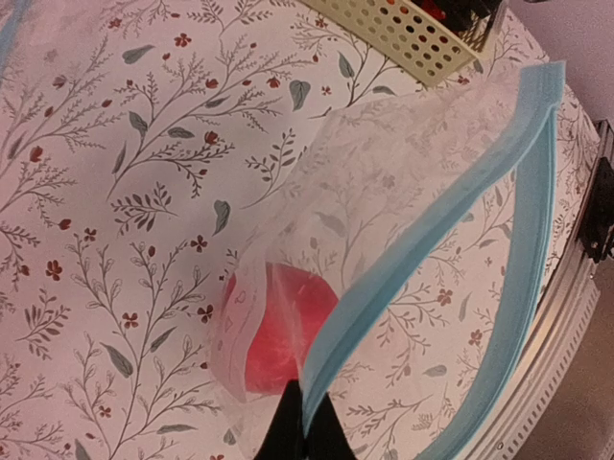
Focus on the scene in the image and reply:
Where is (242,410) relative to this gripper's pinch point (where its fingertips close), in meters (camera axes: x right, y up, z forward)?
(-0.050, -0.098, 0.140)

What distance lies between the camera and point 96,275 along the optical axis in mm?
222

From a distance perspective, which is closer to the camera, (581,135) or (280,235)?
(280,235)

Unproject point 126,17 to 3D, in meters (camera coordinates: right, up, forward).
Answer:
(-0.180, 0.211, 0.252)

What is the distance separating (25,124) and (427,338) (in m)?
0.428

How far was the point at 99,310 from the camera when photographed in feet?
0.718

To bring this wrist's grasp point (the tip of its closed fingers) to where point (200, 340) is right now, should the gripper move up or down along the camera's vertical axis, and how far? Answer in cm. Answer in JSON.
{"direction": "down", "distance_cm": 3.8}

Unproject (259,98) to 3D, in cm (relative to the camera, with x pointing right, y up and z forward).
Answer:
(-3.9, 11.2, 27.2)

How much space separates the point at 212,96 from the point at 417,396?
33.2 cm

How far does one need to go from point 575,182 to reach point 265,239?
45.5 centimetres

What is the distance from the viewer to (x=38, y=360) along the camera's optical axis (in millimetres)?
198

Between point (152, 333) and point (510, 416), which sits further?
point (510, 416)

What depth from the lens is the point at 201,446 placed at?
0.221 metres

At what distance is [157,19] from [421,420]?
47.3 cm

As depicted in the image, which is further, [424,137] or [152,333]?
[424,137]

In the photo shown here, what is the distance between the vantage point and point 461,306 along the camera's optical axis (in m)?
0.291

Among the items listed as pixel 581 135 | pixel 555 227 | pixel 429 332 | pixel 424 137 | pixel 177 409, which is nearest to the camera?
pixel 177 409

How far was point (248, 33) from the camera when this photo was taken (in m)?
0.278

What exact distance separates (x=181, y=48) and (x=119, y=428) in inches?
13.48

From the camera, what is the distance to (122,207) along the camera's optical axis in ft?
0.767

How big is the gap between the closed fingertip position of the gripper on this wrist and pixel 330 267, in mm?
174

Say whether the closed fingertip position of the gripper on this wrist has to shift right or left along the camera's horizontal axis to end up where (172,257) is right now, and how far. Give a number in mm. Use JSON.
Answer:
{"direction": "left", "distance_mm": 102}

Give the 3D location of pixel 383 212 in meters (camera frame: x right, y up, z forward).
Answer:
(0.070, 0.012, 0.283)

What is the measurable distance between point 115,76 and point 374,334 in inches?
12.94

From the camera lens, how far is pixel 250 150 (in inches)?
10.39

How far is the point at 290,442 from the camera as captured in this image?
0.061 meters

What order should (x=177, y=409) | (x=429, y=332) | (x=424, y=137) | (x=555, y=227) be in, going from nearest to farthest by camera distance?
(x=177, y=409) < (x=429, y=332) < (x=424, y=137) < (x=555, y=227)
